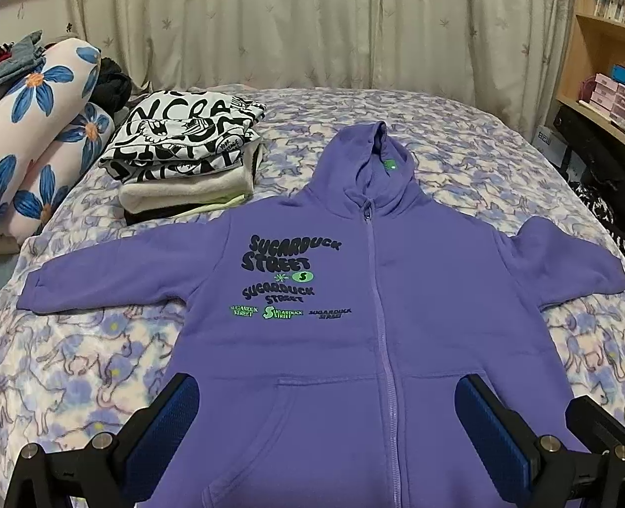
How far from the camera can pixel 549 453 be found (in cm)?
5.0

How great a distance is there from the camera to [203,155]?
0.498 meters

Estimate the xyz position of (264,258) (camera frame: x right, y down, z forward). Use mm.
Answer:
(-69, 7, 440)

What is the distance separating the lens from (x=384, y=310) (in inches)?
14.55

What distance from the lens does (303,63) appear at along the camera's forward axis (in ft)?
4.037

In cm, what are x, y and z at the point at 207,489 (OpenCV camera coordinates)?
(-9.6, 20.2, 19.7)

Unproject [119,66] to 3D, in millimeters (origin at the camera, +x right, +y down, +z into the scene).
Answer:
(-819, -830, 924)

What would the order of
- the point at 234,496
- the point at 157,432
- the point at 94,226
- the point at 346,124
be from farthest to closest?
the point at 346,124 > the point at 94,226 > the point at 234,496 > the point at 157,432

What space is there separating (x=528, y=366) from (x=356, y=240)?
1.022 feet

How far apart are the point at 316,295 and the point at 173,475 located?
27.2 centimetres

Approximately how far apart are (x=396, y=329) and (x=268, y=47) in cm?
137.8

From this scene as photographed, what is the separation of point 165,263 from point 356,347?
297 mm

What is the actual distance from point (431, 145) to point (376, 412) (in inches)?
28.82

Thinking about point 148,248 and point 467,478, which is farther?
point 148,248

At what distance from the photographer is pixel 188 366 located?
0.302m

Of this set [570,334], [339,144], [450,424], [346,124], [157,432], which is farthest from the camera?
[346,124]

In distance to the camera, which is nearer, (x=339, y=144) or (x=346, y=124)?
(x=339, y=144)

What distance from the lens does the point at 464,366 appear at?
11.81 inches

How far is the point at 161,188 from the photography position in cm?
51.2

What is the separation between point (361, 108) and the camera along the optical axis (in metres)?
0.971

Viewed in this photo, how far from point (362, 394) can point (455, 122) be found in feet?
3.330

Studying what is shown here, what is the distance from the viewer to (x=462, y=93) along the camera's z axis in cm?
124.6

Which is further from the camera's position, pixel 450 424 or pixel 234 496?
pixel 450 424
